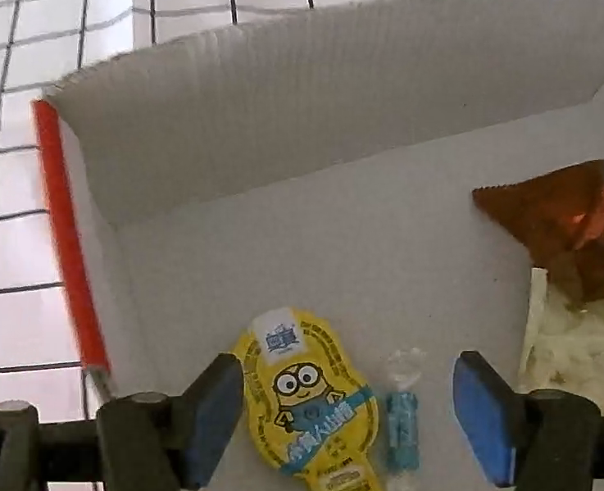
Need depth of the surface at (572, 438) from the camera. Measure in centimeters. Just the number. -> 8.3
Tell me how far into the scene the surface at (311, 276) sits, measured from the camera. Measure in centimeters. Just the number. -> 27.9
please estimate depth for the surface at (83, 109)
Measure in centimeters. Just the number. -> 19.8
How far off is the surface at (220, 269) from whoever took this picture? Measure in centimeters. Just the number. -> 27.8
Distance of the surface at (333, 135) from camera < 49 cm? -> yes
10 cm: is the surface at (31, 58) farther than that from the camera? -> yes
